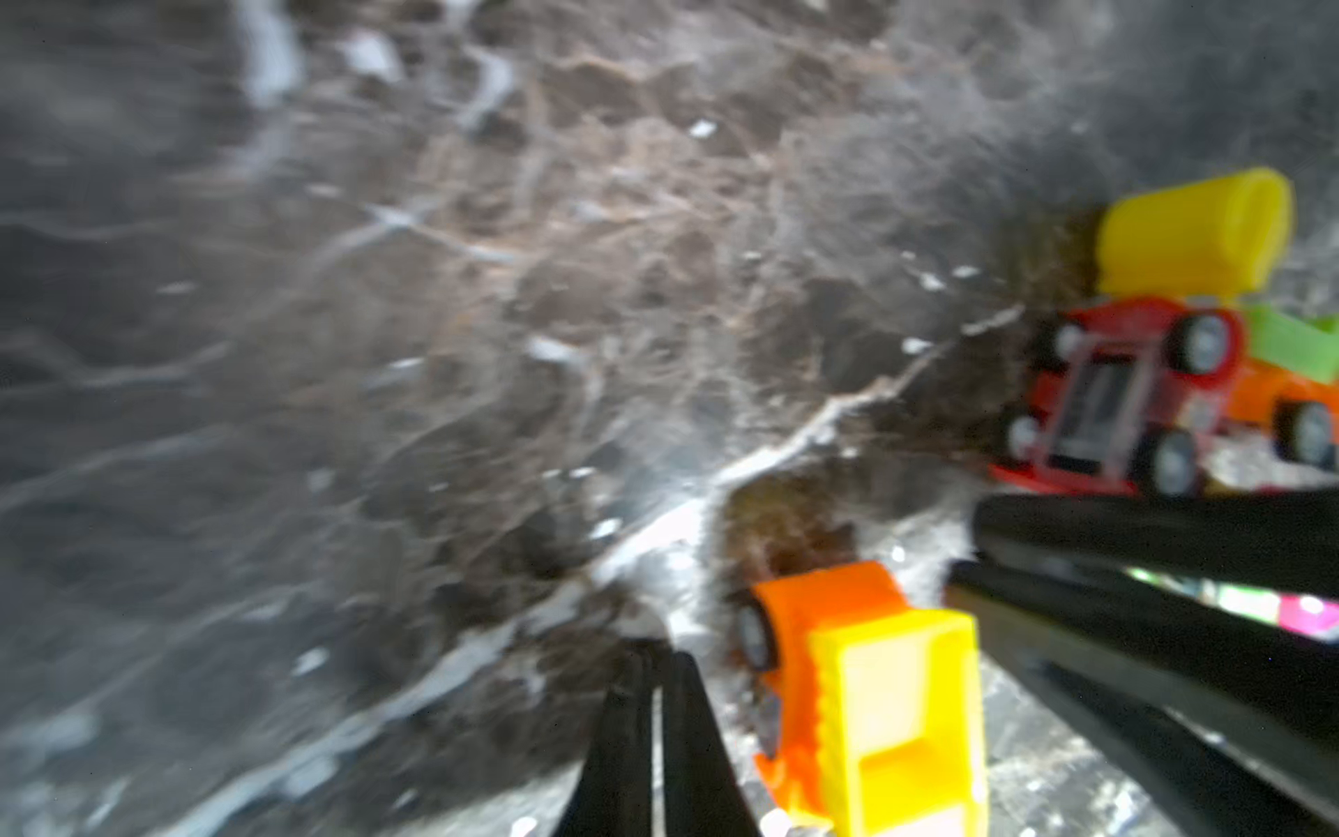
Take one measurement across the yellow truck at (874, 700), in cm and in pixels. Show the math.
Real span ~ 3.3 cm
Opposite edges: (782, 701), (981, 699)
Apparent span = sqrt((981 - 782)**2 + (701 - 699)**2) = 199 px
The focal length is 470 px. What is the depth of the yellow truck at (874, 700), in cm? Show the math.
Depth = focal length * real span / apparent span = 470 * 3.3 / 199 = 7.8 cm
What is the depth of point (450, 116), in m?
0.075
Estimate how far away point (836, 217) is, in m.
0.095
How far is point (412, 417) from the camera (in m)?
0.080
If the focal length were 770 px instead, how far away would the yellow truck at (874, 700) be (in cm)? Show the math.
Depth = focal length * real span / apparent span = 770 * 3.3 / 199 = 12.8 cm
